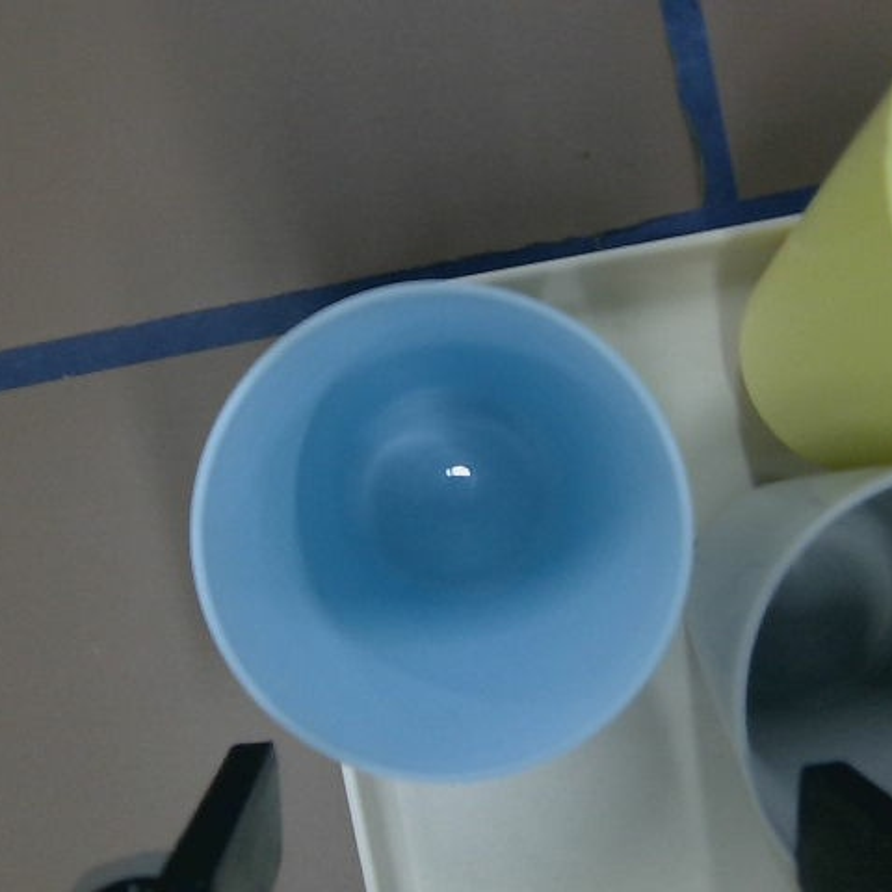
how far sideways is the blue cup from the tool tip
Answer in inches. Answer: 0.7 inches left
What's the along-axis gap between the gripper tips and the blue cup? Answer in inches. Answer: 2.0 inches
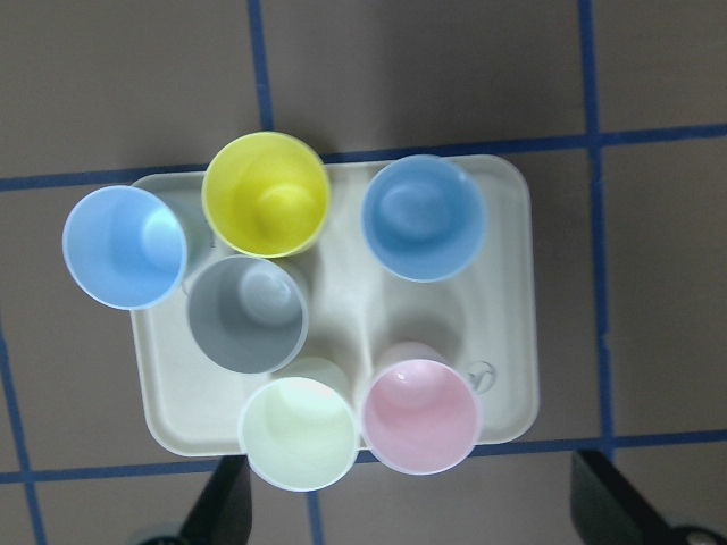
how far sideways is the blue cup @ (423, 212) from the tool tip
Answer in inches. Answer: 1.0 inches right
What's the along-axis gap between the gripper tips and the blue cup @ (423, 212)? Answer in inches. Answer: 9.0 inches
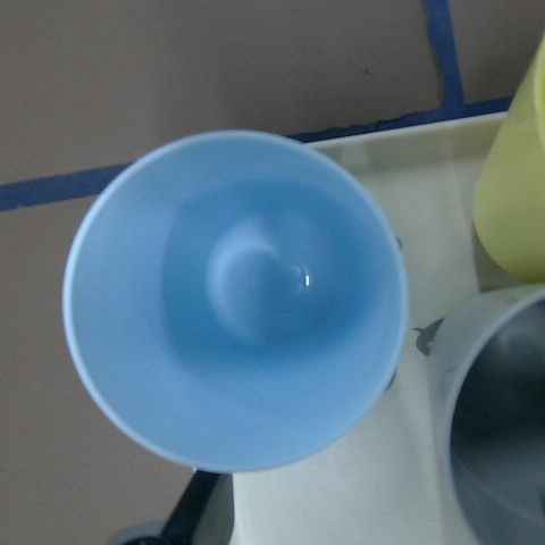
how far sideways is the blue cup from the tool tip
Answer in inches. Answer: 2.1 inches left
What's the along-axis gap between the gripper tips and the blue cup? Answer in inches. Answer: 1.5 inches
